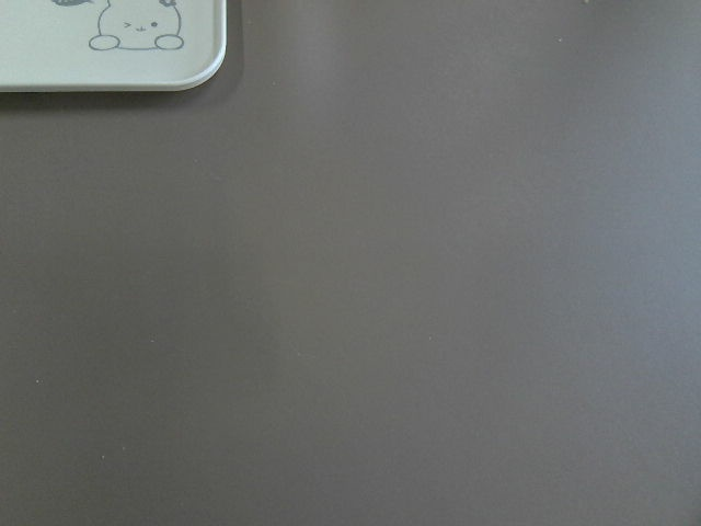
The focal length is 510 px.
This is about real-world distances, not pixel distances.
Measure point (x=108, y=66) to point (x=497, y=143), straight line.
around 258mm
Work out how far point (x=119, y=98) is from the camera's viewpoint.
around 323mm
Say whether point (x=667, y=39) is located less than 670mm from the camera that shot this. Answer yes or no.
yes
Give the depth of point (x=75, y=90) relative to the camera.
around 316mm
How far is it from point (x=661, y=284) over to point (x=667, y=39)?
around 190mm
